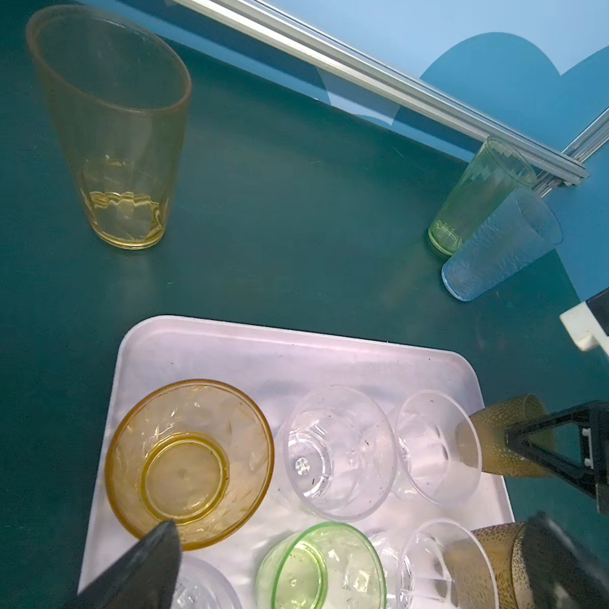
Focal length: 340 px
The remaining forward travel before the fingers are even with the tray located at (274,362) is 0.209 m.
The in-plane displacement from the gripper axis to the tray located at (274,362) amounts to 0.067 m left and 0.075 m down.
